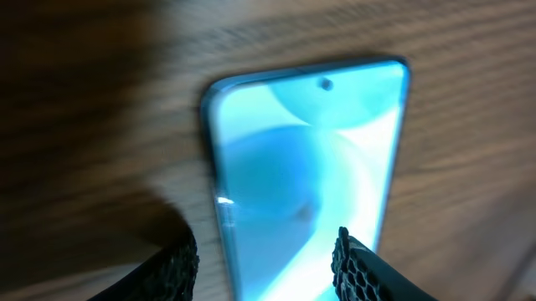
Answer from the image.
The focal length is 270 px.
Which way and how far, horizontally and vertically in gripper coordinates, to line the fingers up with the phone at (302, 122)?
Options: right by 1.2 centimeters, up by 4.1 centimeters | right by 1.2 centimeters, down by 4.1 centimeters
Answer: right by 1.2 centimeters, up by 4.1 centimeters
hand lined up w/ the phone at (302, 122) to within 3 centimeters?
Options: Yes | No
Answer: No
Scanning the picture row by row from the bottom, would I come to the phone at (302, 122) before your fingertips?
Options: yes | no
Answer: no
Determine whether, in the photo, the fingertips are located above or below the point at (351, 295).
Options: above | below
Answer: above
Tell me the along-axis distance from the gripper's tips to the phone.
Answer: 1.6 centimeters
